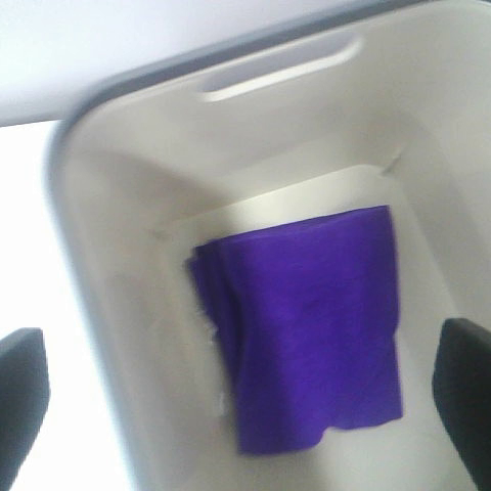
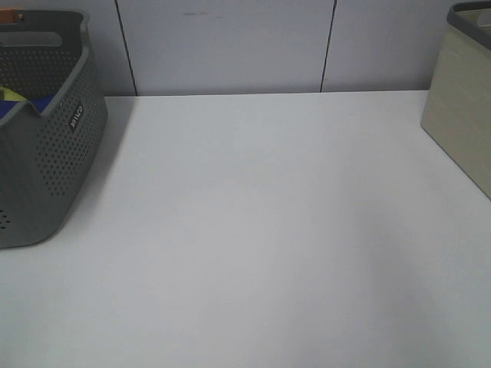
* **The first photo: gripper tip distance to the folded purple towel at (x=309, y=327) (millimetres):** 276
